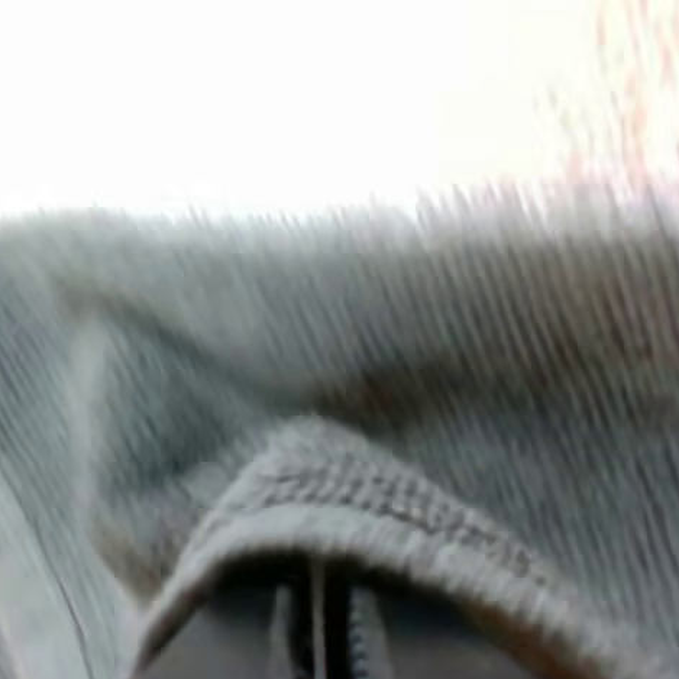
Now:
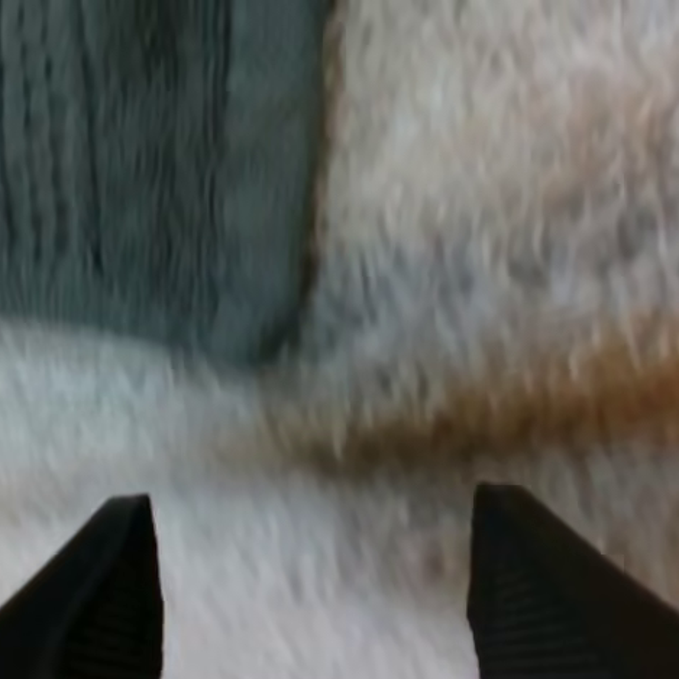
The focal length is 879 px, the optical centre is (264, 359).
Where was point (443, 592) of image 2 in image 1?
out of view
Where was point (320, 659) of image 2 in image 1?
out of view
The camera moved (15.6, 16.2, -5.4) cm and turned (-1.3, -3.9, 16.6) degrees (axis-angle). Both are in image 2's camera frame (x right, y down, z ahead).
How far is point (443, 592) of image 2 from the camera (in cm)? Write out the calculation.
Same point in image 1: out of view, so can't triangulate
Depth ≈ 14.8 cm
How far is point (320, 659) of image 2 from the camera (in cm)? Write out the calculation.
Same point in image 1: out of view, so can't triangulate
Depth ≈ 16.1 cm
